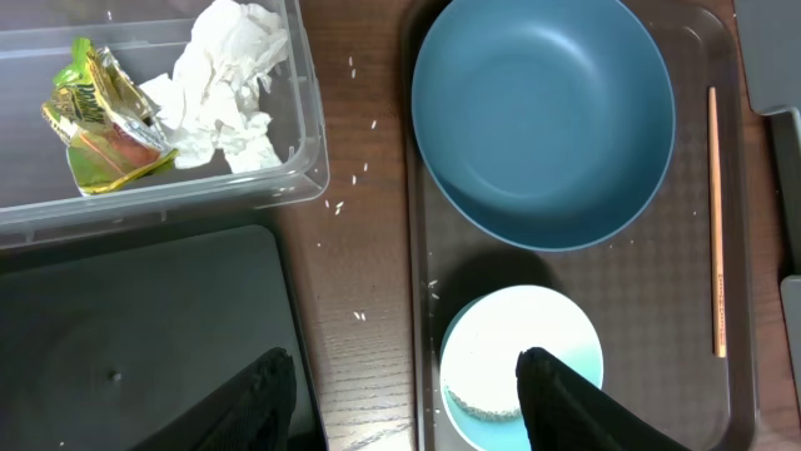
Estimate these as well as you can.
Would the left-right distance between the chopstick @ 716,196 and the snack wrapper @ 98,113 start shrinking if the chopstick @ 716,196 rolled toward the left of the picture?
Answer: Yes.
If the chopstick @ 716,196 switched sides relative to the gripper, would it end up on the camera's left?
Answer: Yes.
If you ran np.flipud on the photo, which side would the brown serving tray @ 635,279 appear on, right or left?
Answer: Right.
